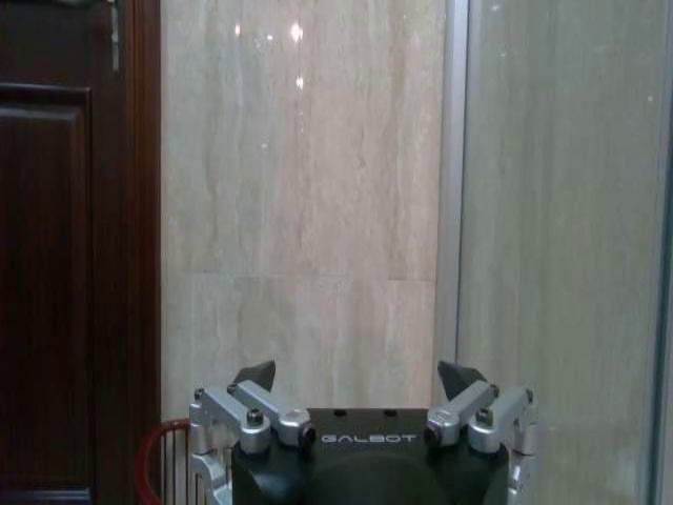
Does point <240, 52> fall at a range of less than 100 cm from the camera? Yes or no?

Yes

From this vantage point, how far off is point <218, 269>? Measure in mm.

611 mm

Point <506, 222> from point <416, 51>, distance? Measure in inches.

11.4 in

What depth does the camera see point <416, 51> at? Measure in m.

0.604 m

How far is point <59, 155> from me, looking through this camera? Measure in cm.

68.8 cm

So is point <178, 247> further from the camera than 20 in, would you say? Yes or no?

Yes

